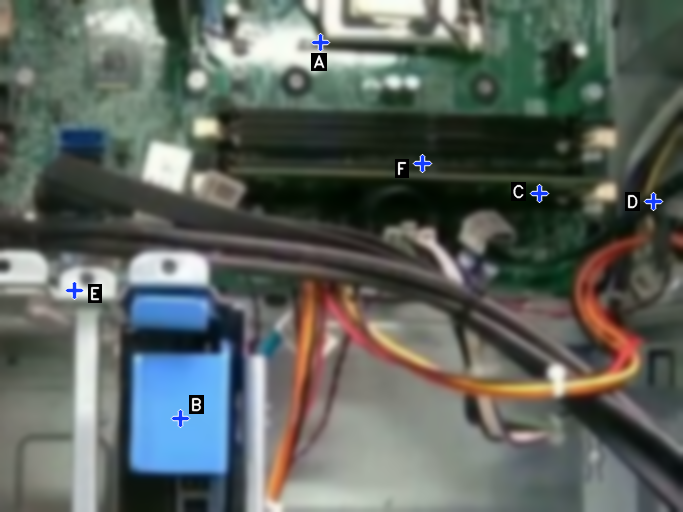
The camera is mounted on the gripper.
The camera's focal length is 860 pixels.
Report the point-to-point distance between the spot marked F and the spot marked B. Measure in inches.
7.4

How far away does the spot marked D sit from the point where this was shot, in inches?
13.5

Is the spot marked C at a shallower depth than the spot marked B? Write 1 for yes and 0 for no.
0

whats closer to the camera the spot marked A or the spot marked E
spot marked E

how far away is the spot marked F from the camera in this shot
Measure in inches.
13.5

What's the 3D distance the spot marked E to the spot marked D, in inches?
9.5

